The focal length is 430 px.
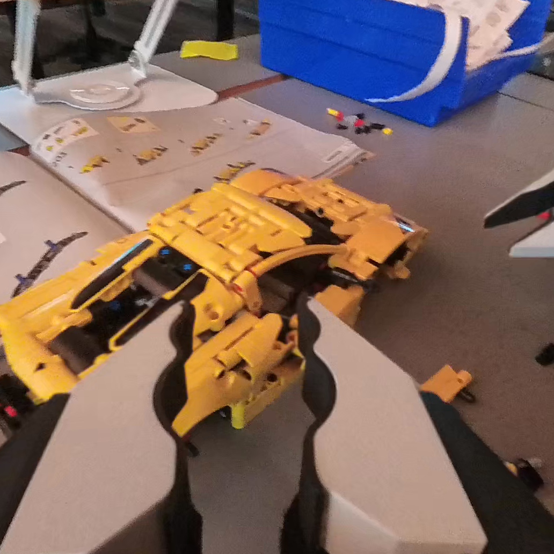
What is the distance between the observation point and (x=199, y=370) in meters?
0.175

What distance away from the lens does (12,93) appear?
49.7 centimetres

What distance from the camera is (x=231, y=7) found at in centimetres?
232.3

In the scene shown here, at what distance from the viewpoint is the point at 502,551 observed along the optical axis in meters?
0.060

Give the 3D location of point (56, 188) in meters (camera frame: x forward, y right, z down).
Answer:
(0.331, -0.167, -0.064)

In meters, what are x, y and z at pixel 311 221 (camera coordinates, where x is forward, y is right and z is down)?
(0.273, 0.020, -0.031)

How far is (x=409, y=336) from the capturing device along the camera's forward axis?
0.268m

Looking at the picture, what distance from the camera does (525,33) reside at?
0.601m

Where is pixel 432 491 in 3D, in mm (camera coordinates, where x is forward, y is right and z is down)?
(69, 26, 36)

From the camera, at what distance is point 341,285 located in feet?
0.784

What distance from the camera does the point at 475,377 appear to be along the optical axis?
0.247 meters

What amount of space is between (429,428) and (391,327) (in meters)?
0.194

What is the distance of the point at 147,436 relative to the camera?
77 mm
